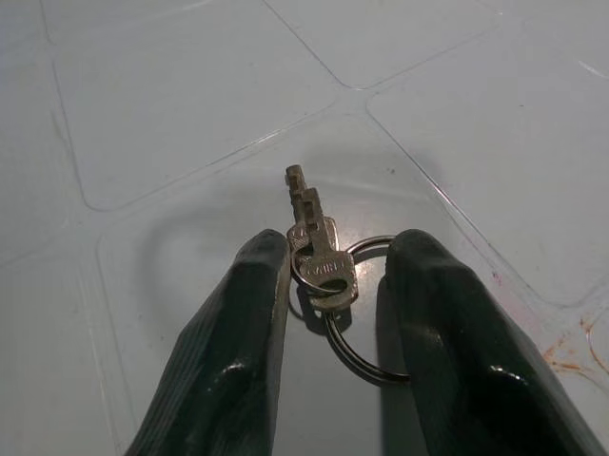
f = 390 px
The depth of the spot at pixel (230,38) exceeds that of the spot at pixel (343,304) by 3 inches.
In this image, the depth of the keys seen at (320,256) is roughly 4 inches.
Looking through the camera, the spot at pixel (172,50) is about 7 inches away.
